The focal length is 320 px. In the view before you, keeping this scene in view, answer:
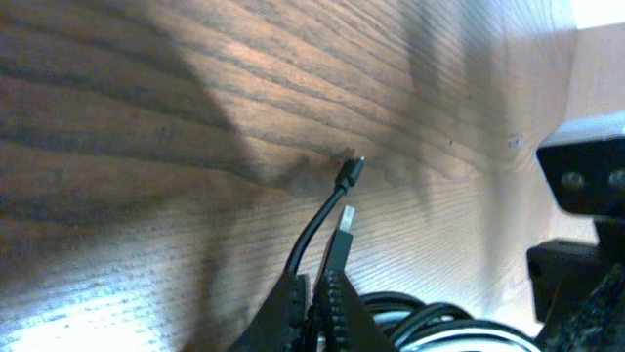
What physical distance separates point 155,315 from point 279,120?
3.41 inches

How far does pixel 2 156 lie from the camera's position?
76mm

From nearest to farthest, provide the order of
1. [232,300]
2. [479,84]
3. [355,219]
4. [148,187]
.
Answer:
[148,187] < [232,300] < [355,219] < [479,84]

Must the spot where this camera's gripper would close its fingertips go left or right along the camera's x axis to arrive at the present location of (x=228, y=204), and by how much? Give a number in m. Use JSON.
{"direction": "left", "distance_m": 0.033}

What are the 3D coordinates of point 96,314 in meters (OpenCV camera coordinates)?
(-0.066, 0.041, 0.094)

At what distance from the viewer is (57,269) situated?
0.282 ft

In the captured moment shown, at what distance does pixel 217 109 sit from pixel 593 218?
0.171 metres

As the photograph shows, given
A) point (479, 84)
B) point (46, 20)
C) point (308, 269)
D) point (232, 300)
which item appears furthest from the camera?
point (479, 84)

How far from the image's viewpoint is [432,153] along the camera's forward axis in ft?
0.830

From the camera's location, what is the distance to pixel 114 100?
9.1 cm

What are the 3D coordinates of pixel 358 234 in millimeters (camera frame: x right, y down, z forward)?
(26, 35, 191)

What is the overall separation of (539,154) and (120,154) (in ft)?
0.560

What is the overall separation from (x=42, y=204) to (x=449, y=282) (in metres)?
0.334

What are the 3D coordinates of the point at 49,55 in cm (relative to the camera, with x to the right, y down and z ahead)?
(-6.7, -3.1, 8.0)

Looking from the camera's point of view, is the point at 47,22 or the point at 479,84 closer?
the point at 47,22

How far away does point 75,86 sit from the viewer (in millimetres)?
84

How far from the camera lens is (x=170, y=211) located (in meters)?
0.107

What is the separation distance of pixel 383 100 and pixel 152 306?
0.158 metres

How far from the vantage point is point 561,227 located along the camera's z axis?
32.02 inches

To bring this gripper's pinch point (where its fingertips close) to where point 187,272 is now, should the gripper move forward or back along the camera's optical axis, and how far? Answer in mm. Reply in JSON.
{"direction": "forward", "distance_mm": 19}

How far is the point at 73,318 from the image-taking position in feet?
0.296

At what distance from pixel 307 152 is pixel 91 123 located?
86 millimetres

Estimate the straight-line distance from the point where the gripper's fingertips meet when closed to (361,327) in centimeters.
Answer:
3.4

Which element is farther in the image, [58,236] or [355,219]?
[355,219]

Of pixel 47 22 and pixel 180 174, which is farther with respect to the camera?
pixel 180 174

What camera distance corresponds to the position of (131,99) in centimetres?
9.4

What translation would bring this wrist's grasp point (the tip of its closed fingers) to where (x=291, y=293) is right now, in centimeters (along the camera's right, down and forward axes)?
(-0.5, -0.5, -1.7)
